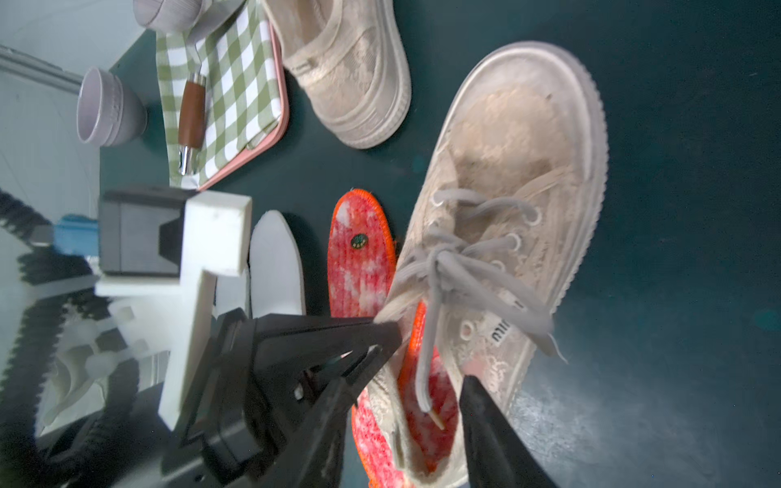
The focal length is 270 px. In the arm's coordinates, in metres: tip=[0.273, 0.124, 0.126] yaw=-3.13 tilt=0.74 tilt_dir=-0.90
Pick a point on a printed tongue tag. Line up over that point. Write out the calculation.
Printed tongue tag: at (497, 329)
Where the gripper would land: (445, 356)
Error right in the image ≈ 0.025 m
Error up in the image ≈ 0.014 m
Image right, in the arm's axes = (cos(yaw), sin(yaw)) = (cos(-3.13), sin(-3.13)) = (-1.000, -0.012)
Image up, in the arm's axes = (-sin(yaw), cos(yaw)) = (0.012, -1.000)
Move = error right × image right + error up × image up = 0.025 × (-1.000, -0.012) + 0.014 × (0.012, -1.000) = (-0.025, -0.014) m
Goal = tip + move = (0.273, 0.124) + (-0.025, -0.014) = (0.248, 0.110) m
Length of the move = √((-0.025)² + (-0.014)²) = 0.029 m
Lined up before the move (within 0.02 m)? 0.029 ≥ 0.02, so no
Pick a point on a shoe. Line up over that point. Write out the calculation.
Shoe: at (340, 41)
Where the gripper would land: (445, 356)
Error right in the image ≈ -0.066 m
Error up in the image ≈ 0.180 m
Image right, in the arm's axes = (cos(yaw), sin(yaw)) = (cos(-3.13), sin(-3.13)) = (-1.000, -0.012)
Image up, in the arm's axes = (-sin(yaw), cos(yaw)) = (0.012, -1.000)
Move = error right × image right + error up × image up = -0.066 × (-1.000, -0.012) + 0.180 × (0.012, -1.000) = (0.068, -0.179) m
Goal = tip + move = (0.273, 0.124) + (0.068, -0.179) = (0.341, -0.055) m
Length of the move = √(0.068² + (-0.179)²) = 0.191 m
Lined up before the move (within 0.02 m)? 0.191 ≥ 0.02, so no
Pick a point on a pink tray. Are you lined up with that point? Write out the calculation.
Pink tray: at (245, 156)
Where the gripper would land: (445, 356)
Error right in the image ≈ -0.258 m
Error up in the image ≈ 0.162 m
Image right, in the arm's axes = (cos(yaw), sin(yaw)) = (cos(-3.13), sin(-3.13)) = (-1.000, -0.012)
Image up, in the arm's axes = (-sin(yaw), cos(yaw)) = (0.012, -1.000)
Move = error right × image right + error up × image up = -0.258 × (-1.000, -0.012) + 0.162 × (0.012, -1.000) = (0.260, -0.159) m
Goal = tip + move = (0.273, 0.124) + (0.260, -0.159) = (0.533, -0.035) m
Length of the move = √(0.260² + (-0.159)²) = 0.305 m
Lined up (within 0.02 m)? 0.305 ≥ 0.02, so no
